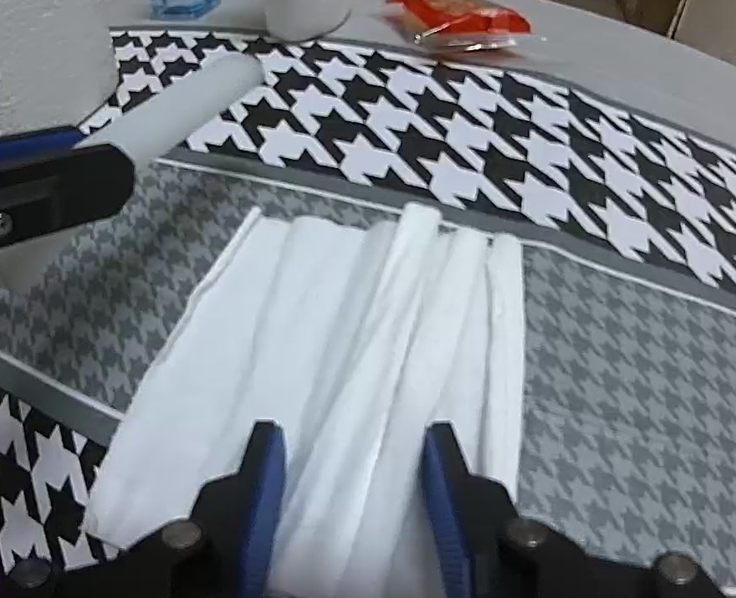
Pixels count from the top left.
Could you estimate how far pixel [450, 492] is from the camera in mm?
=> Depth: 92mm.
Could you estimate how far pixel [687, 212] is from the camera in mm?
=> Depth: 193mm.
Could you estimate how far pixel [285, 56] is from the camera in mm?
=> Depth: 258mm.
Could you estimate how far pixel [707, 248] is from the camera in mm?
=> Depth: 180mm.
